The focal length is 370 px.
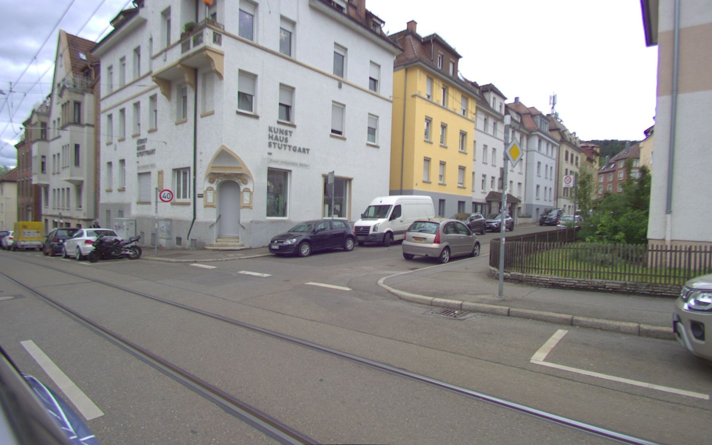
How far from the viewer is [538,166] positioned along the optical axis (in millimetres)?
49640

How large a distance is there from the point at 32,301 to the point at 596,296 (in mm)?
10882

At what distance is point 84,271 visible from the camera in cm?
1255

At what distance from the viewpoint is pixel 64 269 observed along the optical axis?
13526 millimetres

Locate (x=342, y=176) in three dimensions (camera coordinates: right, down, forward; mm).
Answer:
(-454, -2537, 21463)

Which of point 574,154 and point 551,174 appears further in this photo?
point 574,154

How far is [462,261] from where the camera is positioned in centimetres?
1282

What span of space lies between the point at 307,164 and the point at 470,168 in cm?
1953

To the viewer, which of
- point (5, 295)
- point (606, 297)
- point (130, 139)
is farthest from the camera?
point (130, 139)

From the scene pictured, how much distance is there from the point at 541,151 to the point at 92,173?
166ft

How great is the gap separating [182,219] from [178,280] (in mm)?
9116

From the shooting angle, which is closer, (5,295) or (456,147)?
(5,295)

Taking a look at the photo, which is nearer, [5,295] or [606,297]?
[606,297]

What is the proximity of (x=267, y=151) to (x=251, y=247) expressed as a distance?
4.49 m

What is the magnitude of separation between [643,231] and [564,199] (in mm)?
53937

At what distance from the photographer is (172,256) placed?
1633cm

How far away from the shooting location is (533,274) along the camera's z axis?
8.00 m

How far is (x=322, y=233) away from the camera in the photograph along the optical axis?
1546 centimetres

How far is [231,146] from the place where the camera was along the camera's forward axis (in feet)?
53.3

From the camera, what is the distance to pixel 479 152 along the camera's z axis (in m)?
37.5

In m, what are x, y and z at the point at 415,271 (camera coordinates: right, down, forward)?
(1.92, 1.45, 10.92)

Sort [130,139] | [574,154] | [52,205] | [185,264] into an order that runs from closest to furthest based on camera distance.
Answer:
[185,264], [130,139], [52,205], [574,154]

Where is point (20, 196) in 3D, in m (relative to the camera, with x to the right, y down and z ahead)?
(-43.13, -3.18, 48.37)
